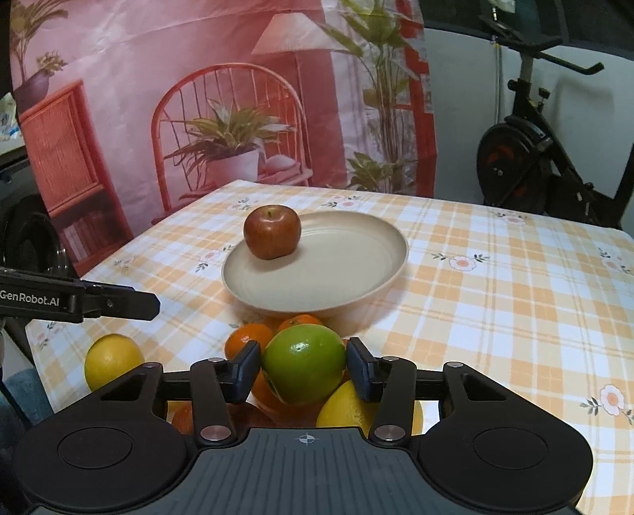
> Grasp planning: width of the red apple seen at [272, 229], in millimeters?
66 mm.
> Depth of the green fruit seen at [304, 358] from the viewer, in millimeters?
125 mm.
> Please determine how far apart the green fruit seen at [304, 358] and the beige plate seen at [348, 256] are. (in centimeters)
21.5 cm.
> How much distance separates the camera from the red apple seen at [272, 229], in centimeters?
31.8 cm.
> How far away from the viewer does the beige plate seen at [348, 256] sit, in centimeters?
32.6 cm.
